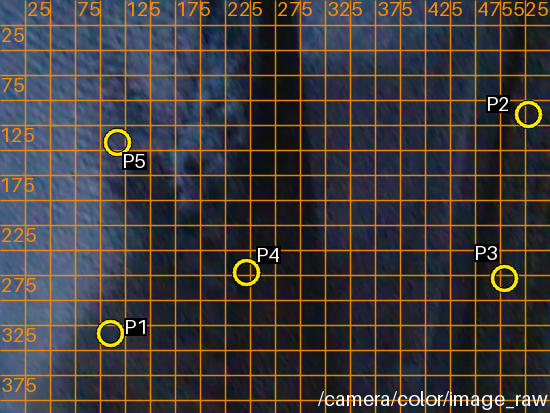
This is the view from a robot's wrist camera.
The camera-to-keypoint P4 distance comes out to 8 centimeters.
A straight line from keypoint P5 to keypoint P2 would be 4 centimeters long.
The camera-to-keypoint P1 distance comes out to 8 centimeters.
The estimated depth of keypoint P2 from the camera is 7 centimeters.
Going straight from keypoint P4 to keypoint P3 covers 3 centimeters.
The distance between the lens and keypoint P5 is 8 centimeters.
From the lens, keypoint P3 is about 7 centimeters away.
